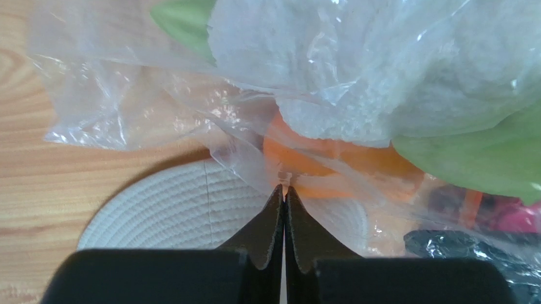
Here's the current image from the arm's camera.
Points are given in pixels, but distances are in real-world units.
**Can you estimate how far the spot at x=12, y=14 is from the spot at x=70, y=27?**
About 0.9 inches apart.

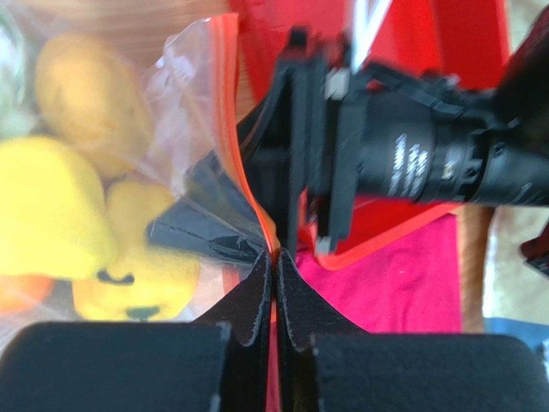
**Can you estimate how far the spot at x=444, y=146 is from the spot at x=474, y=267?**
About 16.9 inches apart.

